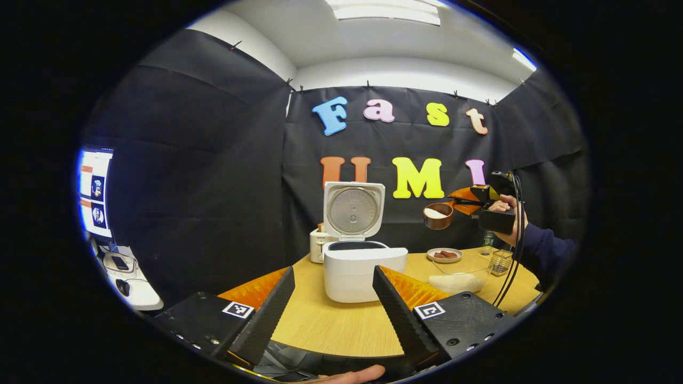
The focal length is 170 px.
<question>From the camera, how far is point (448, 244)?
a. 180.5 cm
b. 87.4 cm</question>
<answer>b</answer>
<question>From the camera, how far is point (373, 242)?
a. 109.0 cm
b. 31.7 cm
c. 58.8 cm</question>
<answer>c</answer>
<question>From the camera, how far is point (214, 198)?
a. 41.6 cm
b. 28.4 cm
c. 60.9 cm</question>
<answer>c</answer>
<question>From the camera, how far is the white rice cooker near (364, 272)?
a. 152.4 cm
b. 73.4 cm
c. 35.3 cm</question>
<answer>c</answer>
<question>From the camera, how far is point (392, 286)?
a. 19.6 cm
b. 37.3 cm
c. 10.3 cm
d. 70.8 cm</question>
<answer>c</answer>
